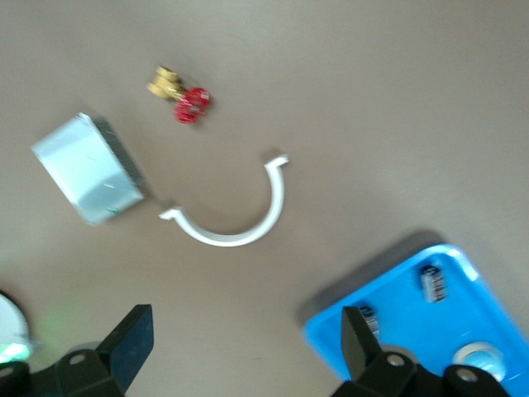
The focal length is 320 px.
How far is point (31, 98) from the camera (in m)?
0.45
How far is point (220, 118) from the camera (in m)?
0.44
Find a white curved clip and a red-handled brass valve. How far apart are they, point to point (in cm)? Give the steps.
White curved clip: at (177, 212), depth ≈ 46.4 cm
Red-handled brass valve: at (192, 105), depth ≈ 39.5 cm
Offset across the image ≈ 14.0 cm
Depth offset = 46.4 - 39.5 = 6.9 cm
Straight-line distance = √(offset across the image² + depth offset²) = √(14.0² + 6.9²) = 15.6 cm
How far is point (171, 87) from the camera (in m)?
0.41
